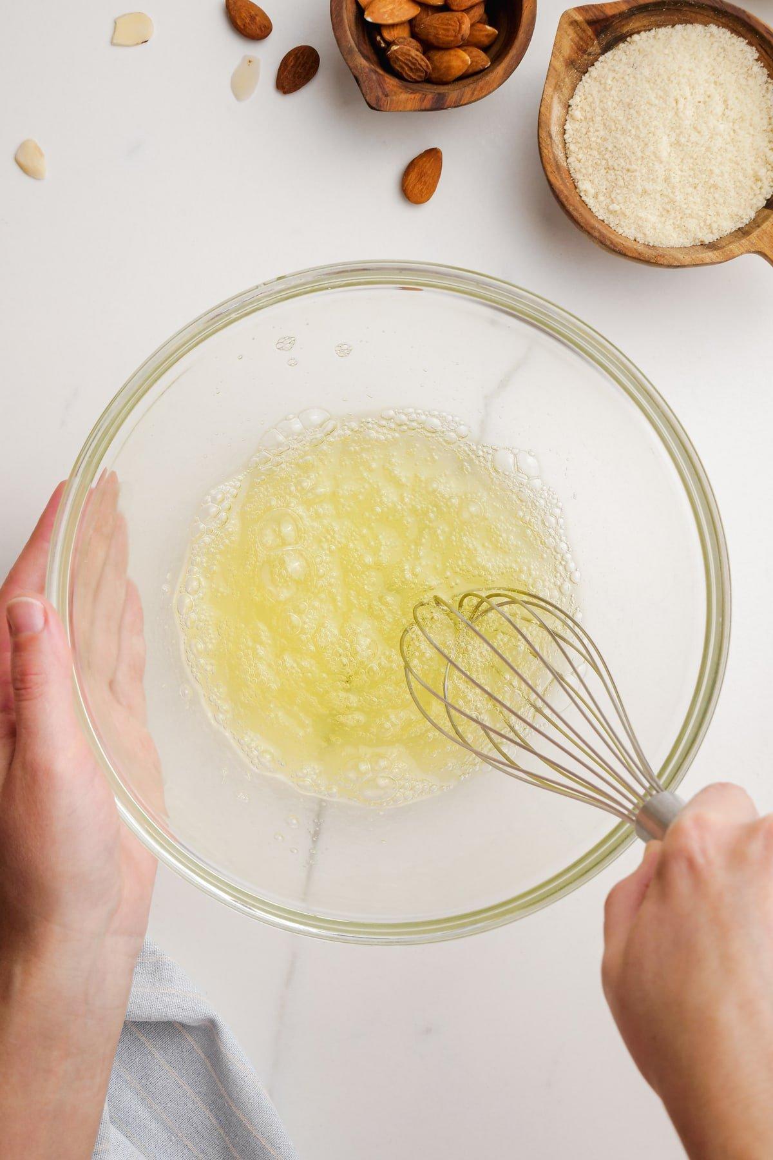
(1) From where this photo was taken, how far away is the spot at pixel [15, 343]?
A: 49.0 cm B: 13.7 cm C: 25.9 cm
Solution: A: 49.0 cm
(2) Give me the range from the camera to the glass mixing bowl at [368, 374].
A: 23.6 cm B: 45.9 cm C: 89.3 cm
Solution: B: 45.9 cm
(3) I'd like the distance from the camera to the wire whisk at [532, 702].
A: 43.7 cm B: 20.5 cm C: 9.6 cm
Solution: A: 43.7 cm
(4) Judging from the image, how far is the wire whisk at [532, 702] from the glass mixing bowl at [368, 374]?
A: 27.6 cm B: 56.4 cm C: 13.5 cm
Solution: C: 13.5 cm
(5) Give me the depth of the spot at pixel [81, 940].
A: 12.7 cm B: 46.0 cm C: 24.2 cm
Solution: B: 46.0 cm
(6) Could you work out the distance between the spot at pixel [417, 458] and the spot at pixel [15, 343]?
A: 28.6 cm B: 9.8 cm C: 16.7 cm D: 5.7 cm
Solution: C: 16.7 cm
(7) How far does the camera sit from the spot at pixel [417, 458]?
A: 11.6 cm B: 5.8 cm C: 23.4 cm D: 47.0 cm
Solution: D: 47.0 cm
